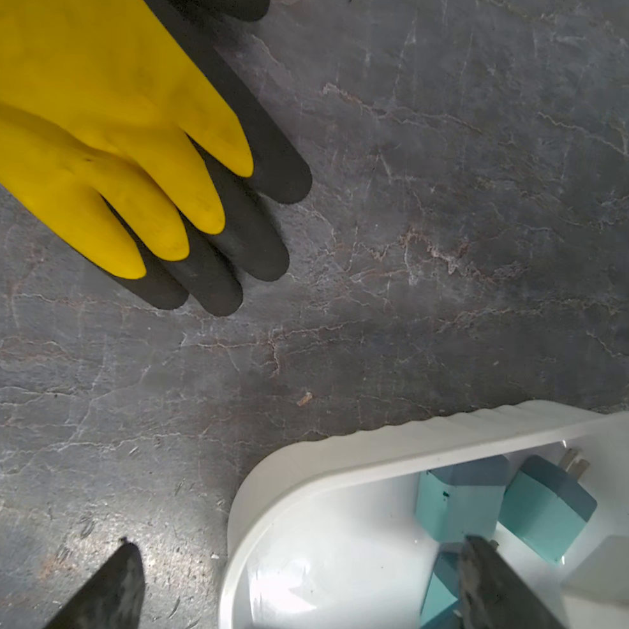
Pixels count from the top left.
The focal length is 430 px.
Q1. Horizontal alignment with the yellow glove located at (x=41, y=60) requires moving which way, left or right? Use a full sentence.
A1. The side of the gripper that the yellow glove located at (x=41, y=60) is on is the left.

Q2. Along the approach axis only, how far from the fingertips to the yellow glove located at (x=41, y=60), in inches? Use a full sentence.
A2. Ignoring sideways offset, the yellow glove located at (x=41, y=60) is ahead of the fingertips along the approach axis by 4.8 inches.

